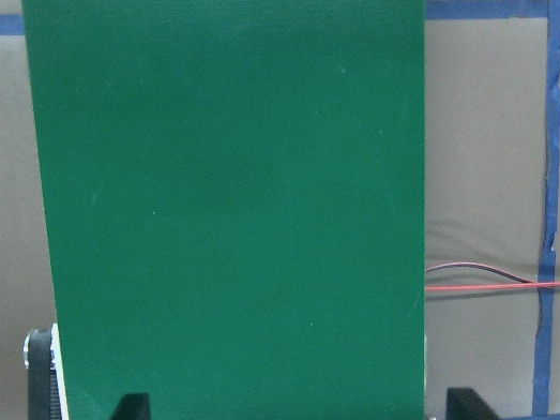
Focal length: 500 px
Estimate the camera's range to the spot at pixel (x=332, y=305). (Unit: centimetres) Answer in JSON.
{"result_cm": 20.2}
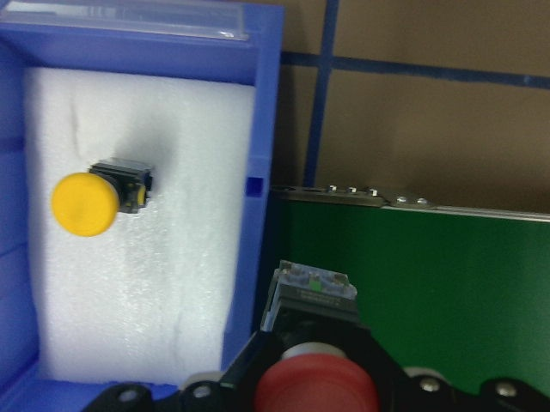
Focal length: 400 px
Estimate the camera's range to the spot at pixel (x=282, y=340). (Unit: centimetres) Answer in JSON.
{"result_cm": 13.7}
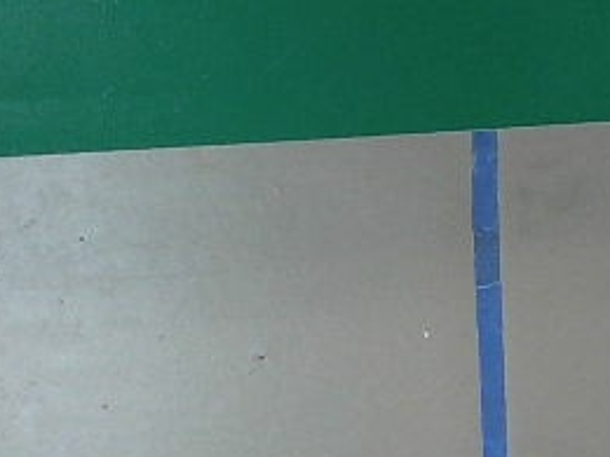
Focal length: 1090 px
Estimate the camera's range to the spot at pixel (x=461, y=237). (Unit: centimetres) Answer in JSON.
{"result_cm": 42.9}
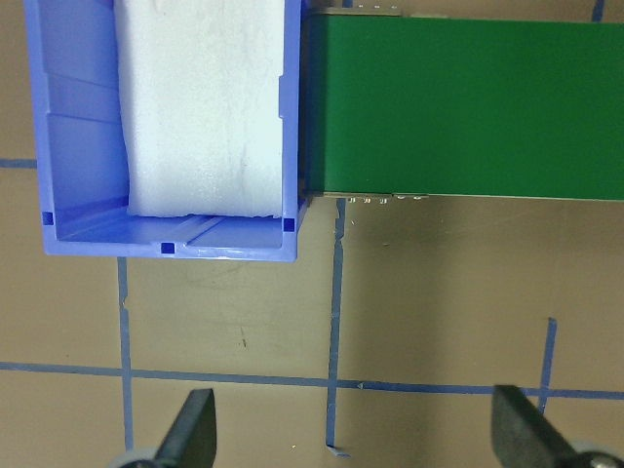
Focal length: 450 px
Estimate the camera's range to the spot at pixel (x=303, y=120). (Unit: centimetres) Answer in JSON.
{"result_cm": 39.2}
